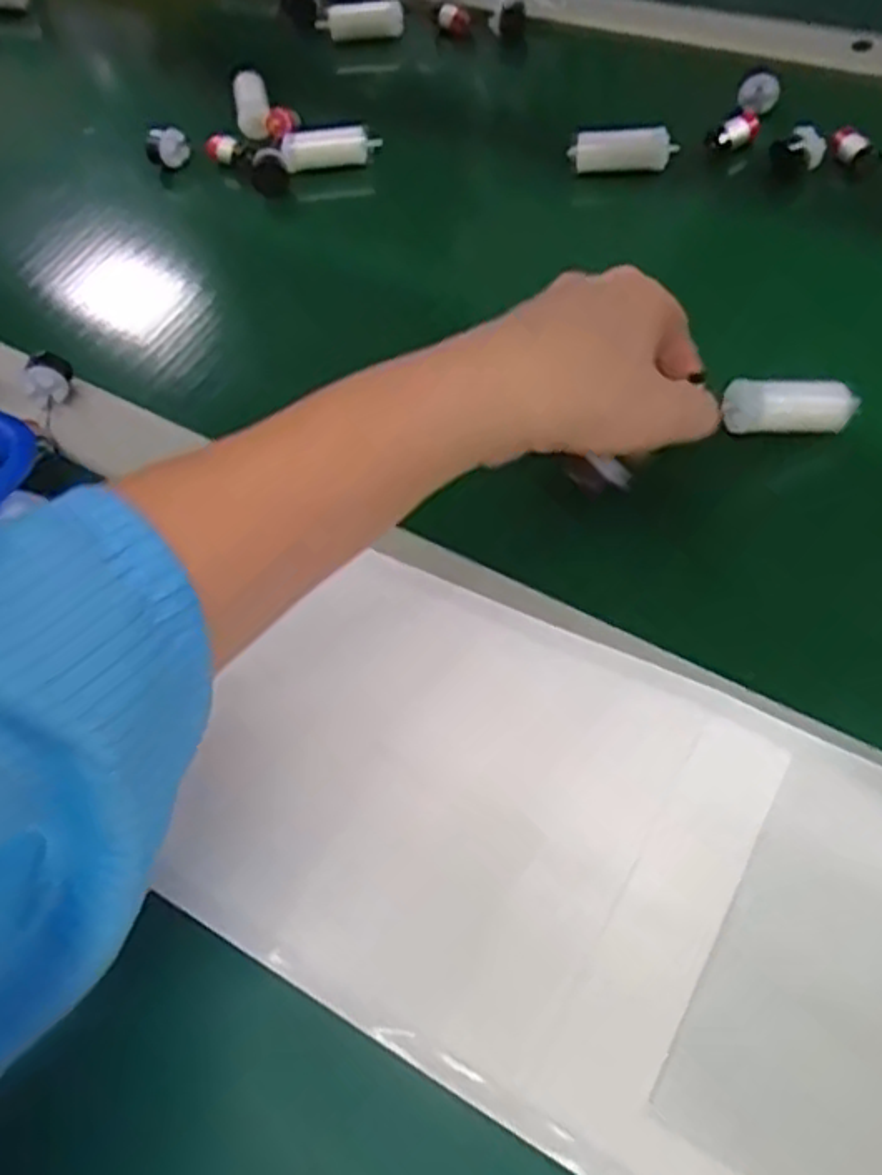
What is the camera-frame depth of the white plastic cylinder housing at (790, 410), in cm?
38.0
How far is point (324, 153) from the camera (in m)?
0.557
